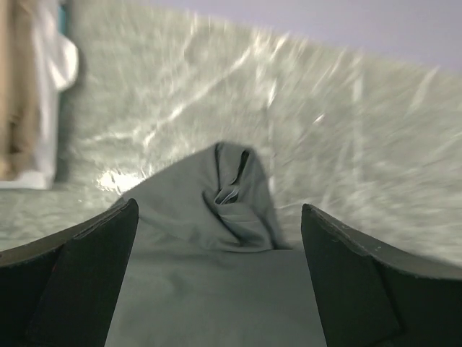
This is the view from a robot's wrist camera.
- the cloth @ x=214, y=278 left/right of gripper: left
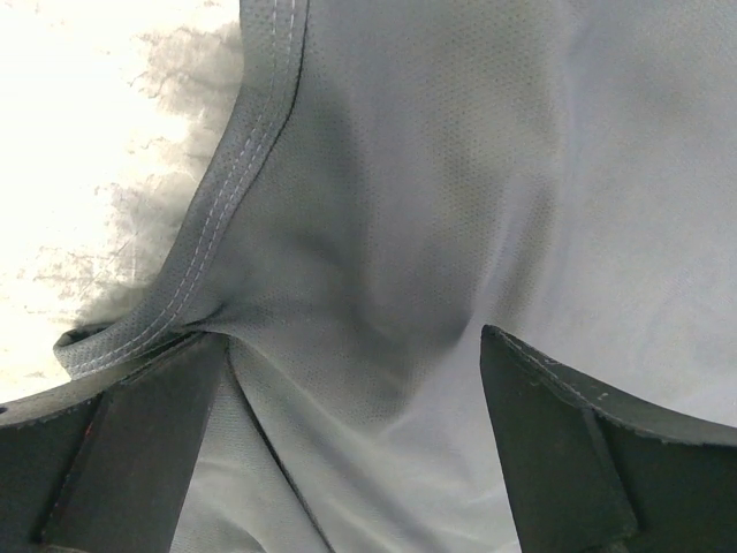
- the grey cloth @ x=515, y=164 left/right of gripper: right
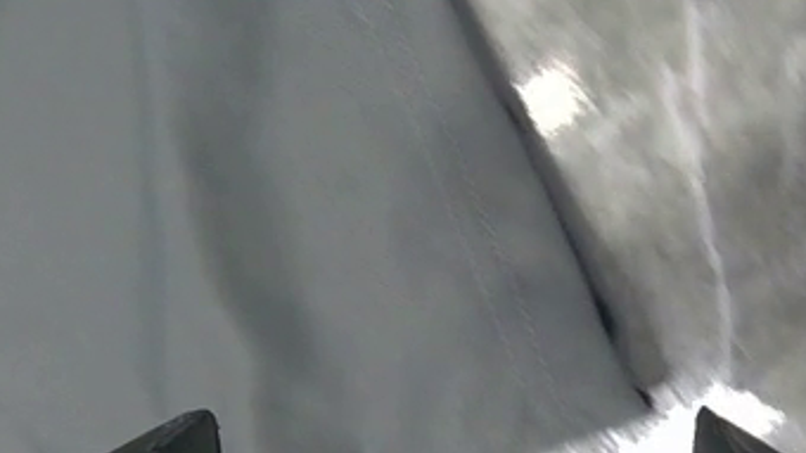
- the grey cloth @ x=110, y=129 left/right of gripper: left
